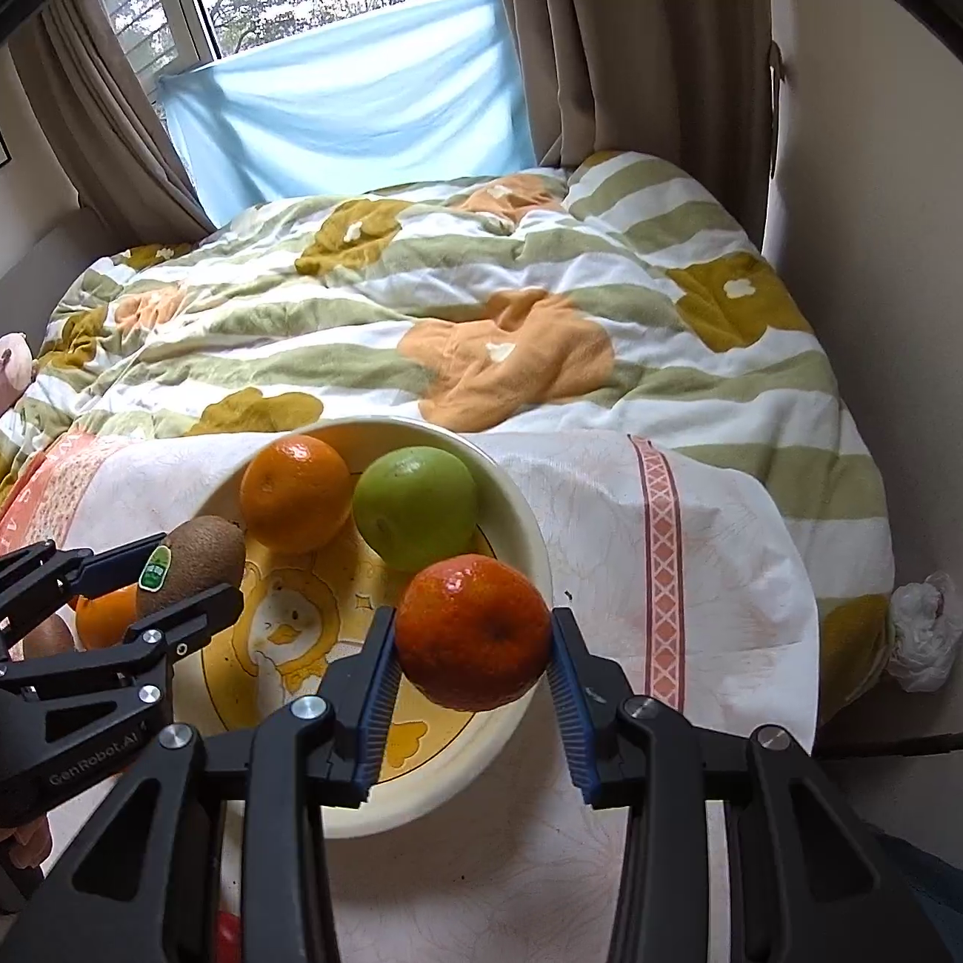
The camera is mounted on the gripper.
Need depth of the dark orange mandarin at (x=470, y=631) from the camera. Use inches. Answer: 3.8 in
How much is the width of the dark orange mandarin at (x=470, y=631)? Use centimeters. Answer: 3.6 cm
